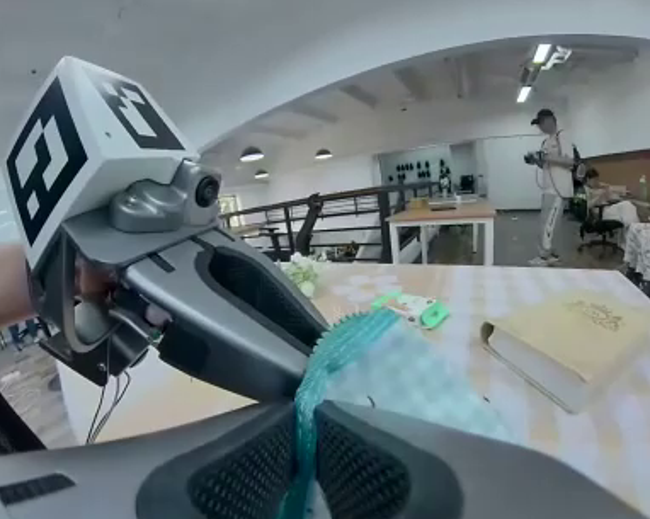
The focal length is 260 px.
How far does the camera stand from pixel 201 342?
9.0cm

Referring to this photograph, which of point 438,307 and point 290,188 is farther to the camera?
point 290,188

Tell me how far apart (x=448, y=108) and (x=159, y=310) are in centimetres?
602.6

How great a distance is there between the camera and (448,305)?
1.530ft

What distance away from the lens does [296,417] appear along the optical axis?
0.10 metres

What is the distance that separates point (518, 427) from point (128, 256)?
0.33 metres

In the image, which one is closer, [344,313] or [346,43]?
[344,313]

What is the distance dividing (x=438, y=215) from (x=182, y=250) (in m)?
2.20

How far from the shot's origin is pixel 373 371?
4.78 inches

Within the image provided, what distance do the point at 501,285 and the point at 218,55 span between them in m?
4.36

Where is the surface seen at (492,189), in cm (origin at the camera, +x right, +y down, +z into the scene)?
(359.6, -151.6, 497.0)

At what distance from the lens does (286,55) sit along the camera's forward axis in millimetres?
2653

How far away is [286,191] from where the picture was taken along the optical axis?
570.1 cm

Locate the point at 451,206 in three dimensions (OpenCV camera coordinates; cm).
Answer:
(118.4, -49.7, 227.5)

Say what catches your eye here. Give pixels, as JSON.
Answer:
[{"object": "pouch", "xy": [421, 380]}]

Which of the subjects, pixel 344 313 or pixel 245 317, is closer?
pixel 245 317

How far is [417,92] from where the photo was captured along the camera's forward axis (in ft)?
14.59

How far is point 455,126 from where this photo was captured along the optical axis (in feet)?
15.34
